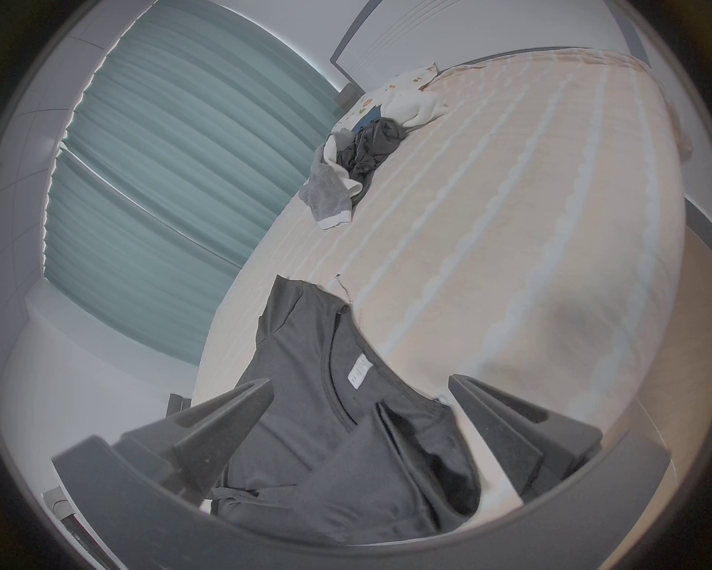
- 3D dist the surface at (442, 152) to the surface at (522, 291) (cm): 28
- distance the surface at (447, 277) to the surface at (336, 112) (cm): 183
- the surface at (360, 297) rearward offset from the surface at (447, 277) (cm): 7
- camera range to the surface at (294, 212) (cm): 83
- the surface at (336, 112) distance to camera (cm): 127
